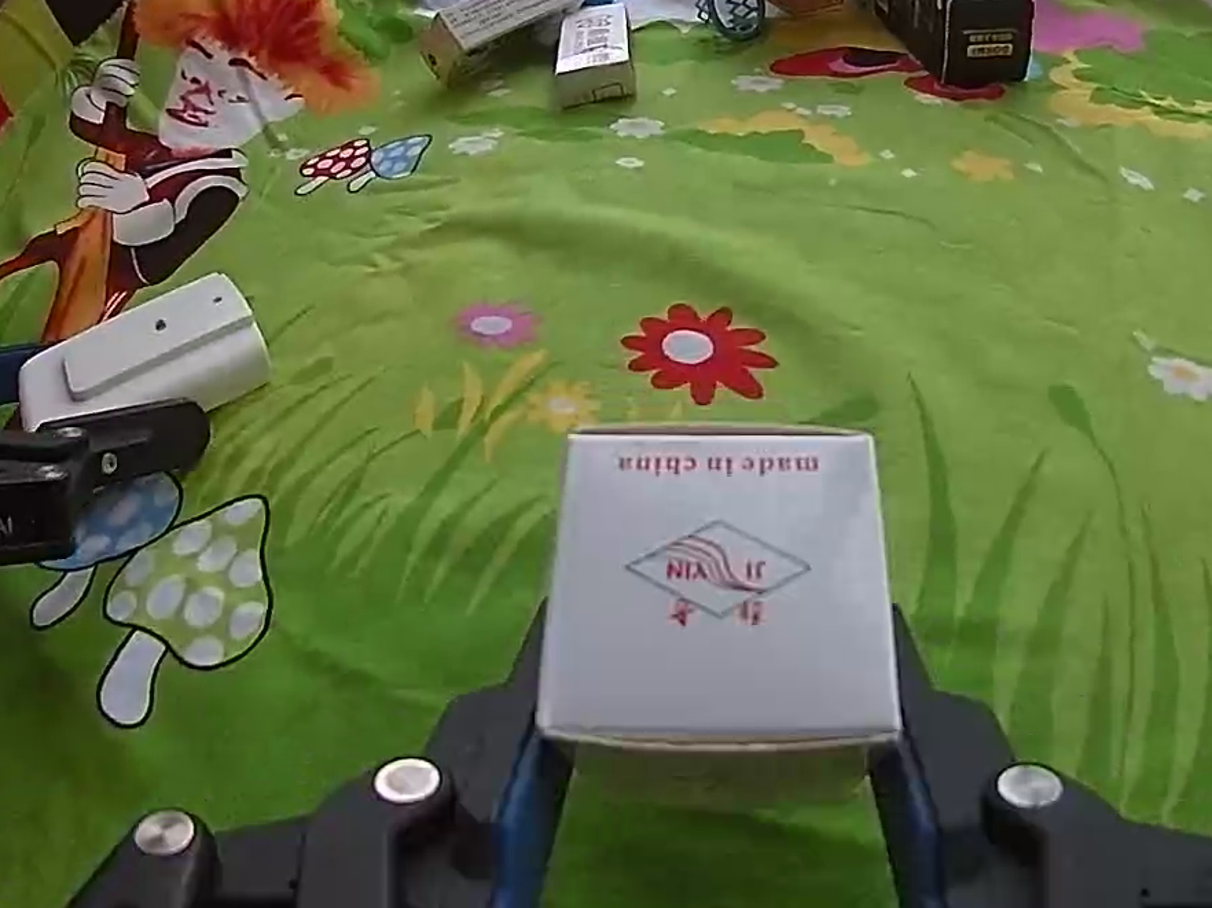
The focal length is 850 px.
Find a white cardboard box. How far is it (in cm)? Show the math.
Position in the image: (722, 611)
Opposite edges: (551, 597), (890, 609)
Span in the image = sqrt((890 - 551)^2 + (609 - 597)^2) = 339 px
Actual span: about 3.9 cm
Depth = focal length * actual span / span in the image = 850 * 3.9 / 339 = 9.8 cm
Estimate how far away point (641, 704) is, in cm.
8.7
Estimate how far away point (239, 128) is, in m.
0.324
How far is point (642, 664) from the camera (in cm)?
9.0
